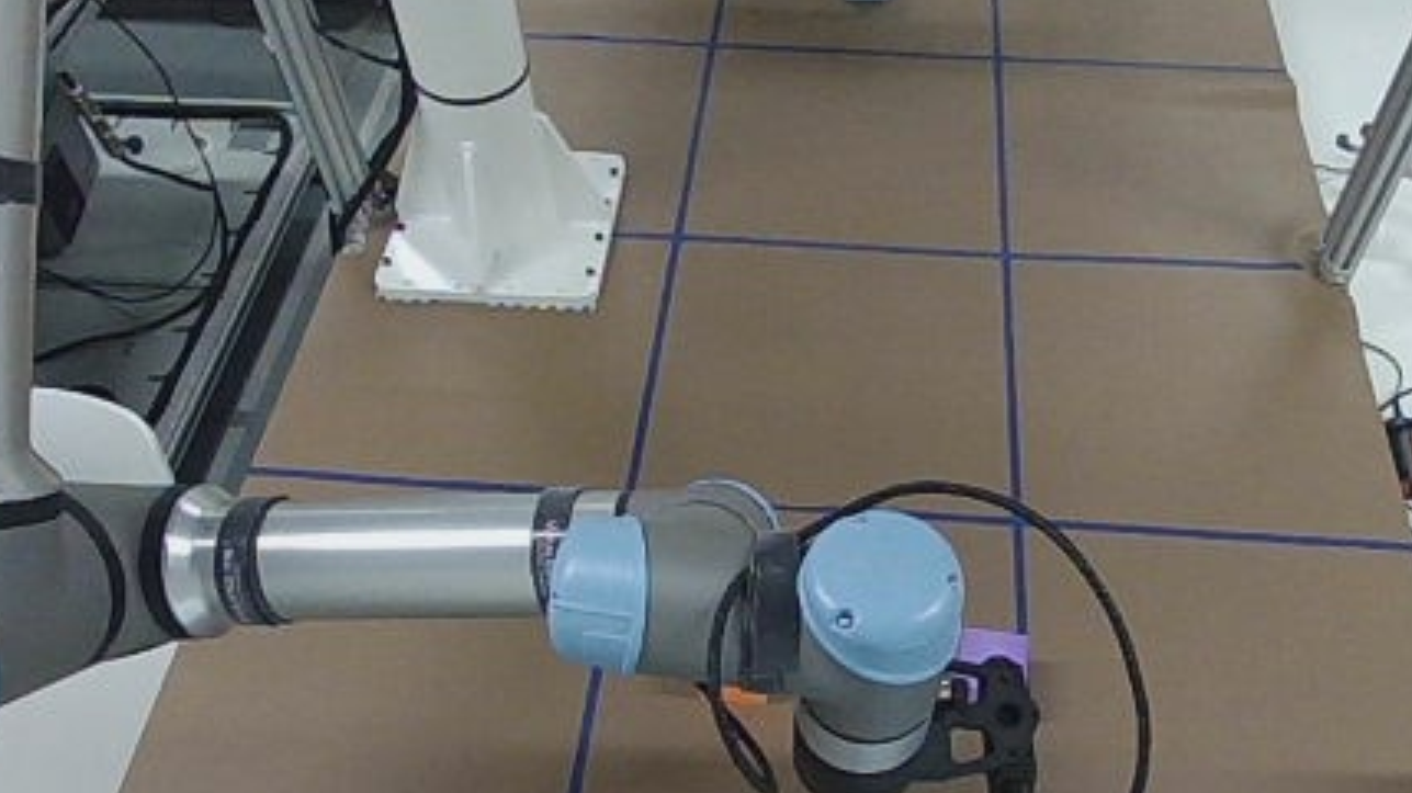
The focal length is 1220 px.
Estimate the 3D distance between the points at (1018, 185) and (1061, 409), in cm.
37.7
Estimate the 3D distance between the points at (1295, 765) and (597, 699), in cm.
63.0
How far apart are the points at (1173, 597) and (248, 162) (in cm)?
232.5
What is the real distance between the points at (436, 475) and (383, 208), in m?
0.400
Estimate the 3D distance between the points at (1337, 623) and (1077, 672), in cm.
26.3
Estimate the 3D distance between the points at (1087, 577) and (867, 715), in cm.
66.2
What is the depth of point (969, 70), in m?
1.687
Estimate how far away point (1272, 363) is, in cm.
136.4
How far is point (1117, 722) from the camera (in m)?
1.109
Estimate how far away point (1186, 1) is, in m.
1.784
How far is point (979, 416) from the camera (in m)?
1.316
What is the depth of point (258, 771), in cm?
107.6
